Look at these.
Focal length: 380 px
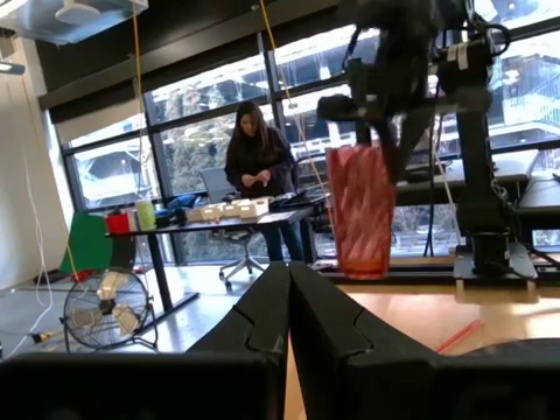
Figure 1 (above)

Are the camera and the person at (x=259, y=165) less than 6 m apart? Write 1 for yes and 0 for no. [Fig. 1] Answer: 1
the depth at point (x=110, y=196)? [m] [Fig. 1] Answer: 4.70 m.
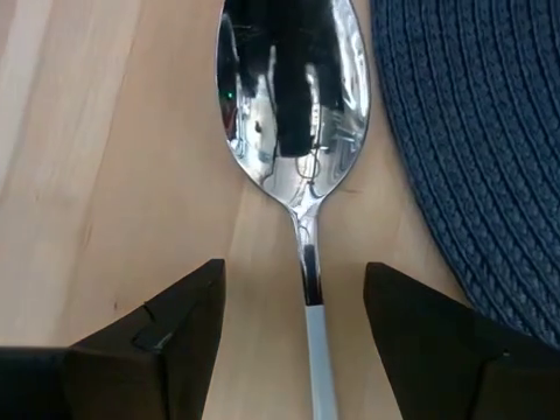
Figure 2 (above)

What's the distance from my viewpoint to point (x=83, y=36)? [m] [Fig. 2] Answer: 0.14 m.
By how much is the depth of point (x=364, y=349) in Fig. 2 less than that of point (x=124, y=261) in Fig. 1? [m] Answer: 3.20 m.
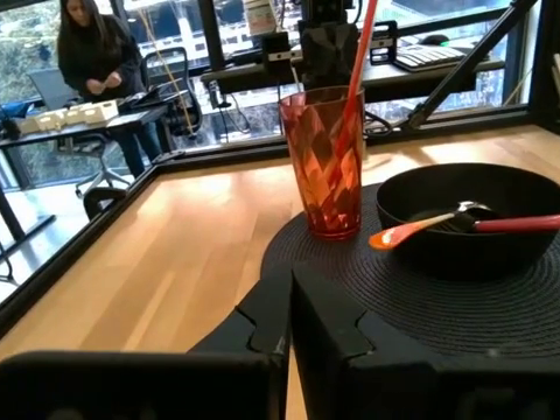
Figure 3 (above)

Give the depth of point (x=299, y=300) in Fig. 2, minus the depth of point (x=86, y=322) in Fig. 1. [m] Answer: -2.51 m.
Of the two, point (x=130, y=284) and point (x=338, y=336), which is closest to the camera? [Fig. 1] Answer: Point (x=338, y=336).
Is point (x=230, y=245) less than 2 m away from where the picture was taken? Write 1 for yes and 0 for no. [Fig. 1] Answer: 0
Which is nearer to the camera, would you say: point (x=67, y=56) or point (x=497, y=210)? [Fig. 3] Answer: Point (x=497, y=210).
